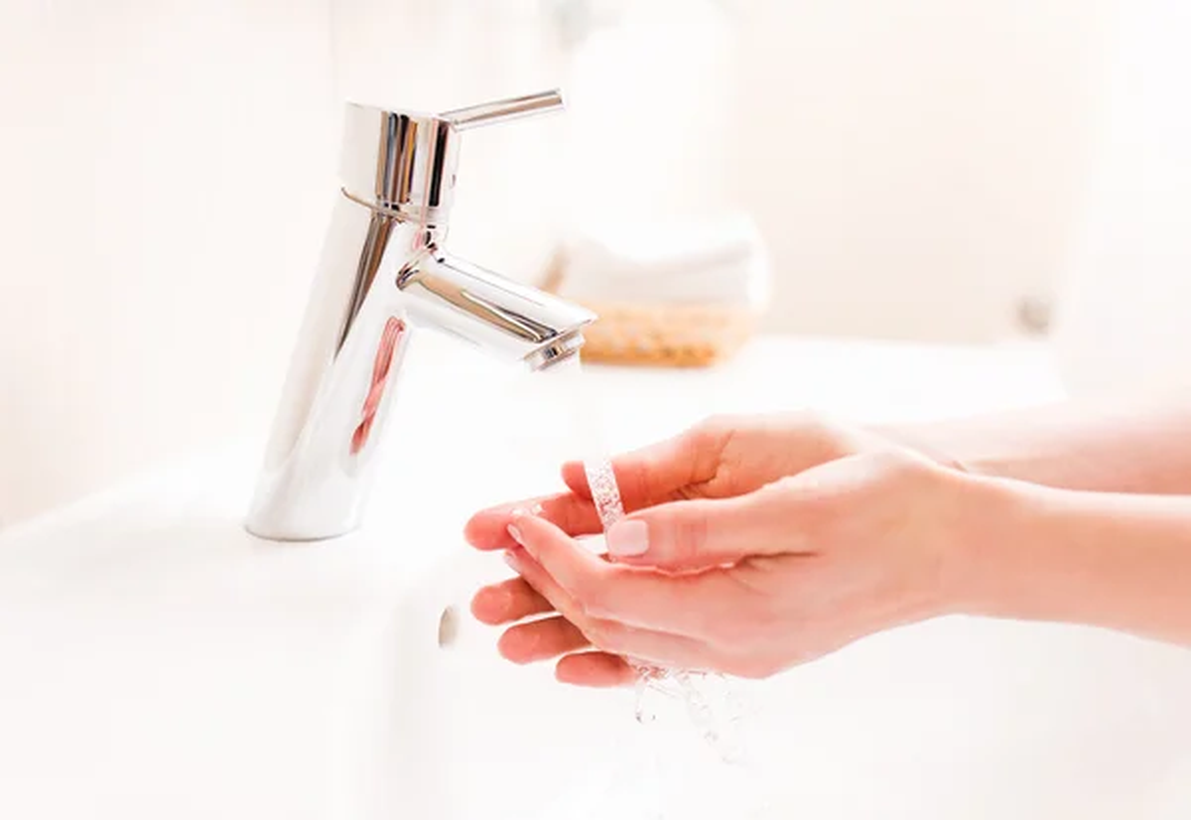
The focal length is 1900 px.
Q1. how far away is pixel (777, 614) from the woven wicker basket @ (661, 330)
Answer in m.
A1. approx. 0.551 m

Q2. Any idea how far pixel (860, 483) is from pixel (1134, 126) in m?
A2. approx. 0.995 m

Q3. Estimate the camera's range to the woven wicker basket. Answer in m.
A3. approx. 1.261 m

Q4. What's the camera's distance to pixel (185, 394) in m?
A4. approx. 0.895 m

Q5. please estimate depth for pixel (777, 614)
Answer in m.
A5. approx. 0.726 m

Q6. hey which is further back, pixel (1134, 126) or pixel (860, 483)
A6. pixel (1134, 126)

